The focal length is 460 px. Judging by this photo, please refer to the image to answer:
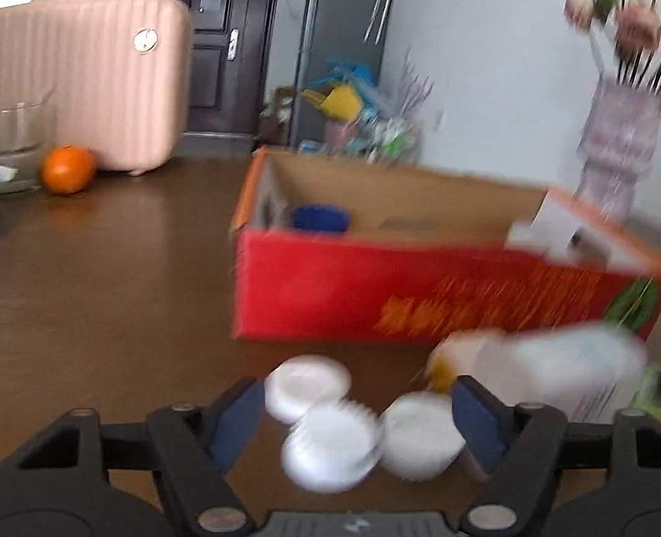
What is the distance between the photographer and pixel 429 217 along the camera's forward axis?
48.2 cm

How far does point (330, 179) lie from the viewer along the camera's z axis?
1.500 ft

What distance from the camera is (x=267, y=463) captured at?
19.1 cm

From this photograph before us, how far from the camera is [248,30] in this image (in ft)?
13.686

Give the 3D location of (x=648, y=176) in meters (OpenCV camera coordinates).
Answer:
(0.652, -0.193, 0.775)

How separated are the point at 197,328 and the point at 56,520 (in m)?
0.228

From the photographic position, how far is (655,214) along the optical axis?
0.757 m

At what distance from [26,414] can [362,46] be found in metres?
3.103

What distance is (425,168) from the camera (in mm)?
460

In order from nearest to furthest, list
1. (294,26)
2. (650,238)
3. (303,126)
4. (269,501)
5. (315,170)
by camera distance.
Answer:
1. (269,501)
2. (315,170)
3. (650,238)
4. (303,126)
5. (294,26)

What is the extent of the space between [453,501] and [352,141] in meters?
2.367

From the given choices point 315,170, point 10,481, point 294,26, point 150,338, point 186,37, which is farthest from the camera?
point 294,26

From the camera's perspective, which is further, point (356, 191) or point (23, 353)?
point (356, 191)

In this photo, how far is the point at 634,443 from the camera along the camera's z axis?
0.071 metres

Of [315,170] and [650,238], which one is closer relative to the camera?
[315,170]

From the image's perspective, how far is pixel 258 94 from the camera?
447.9 cm

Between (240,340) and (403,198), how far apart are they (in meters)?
0.265

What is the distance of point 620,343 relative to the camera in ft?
0.619

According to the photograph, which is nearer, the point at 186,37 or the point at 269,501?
the point at 269,501

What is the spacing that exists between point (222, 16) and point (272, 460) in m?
4.803

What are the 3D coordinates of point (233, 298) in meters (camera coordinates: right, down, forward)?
(-0.067, 0.020, 0.315)

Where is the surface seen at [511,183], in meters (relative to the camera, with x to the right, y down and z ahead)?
(0.198, -0.093, 0.473)

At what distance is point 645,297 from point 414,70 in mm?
2255
